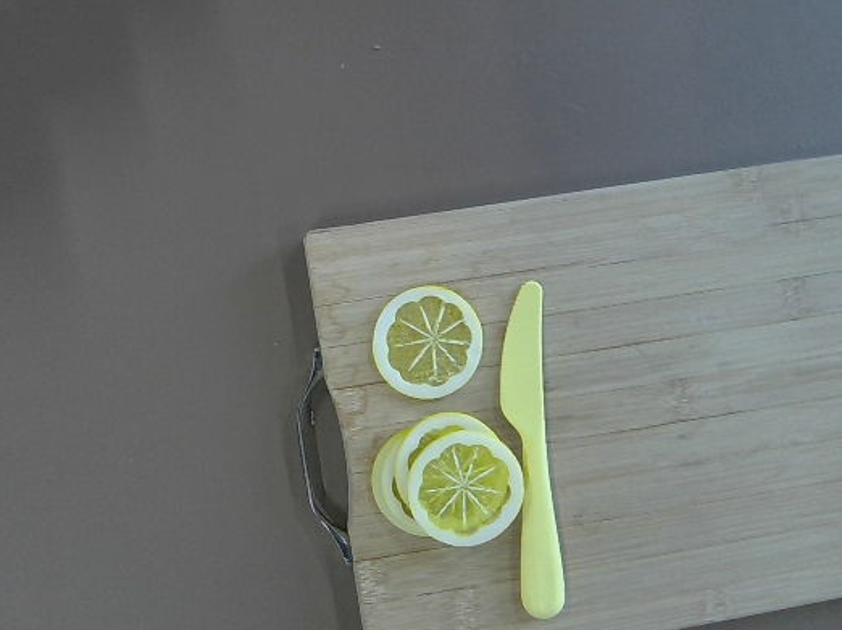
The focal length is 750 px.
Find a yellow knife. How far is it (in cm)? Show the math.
Position in the image: (521, 390)
Edges: (517, 294), (541, 617)
Size in the image = sqrt((541 - 517)**2 + (617 - 294)**2) = 324 px
Physical size ~ 16.6 cm
Distance = focal length * physical size / size in the image = 750 * 16.6 / 324 = 38.4 cm
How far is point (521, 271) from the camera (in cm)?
39.9
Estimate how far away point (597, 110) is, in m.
0.421
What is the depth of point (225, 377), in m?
0.401
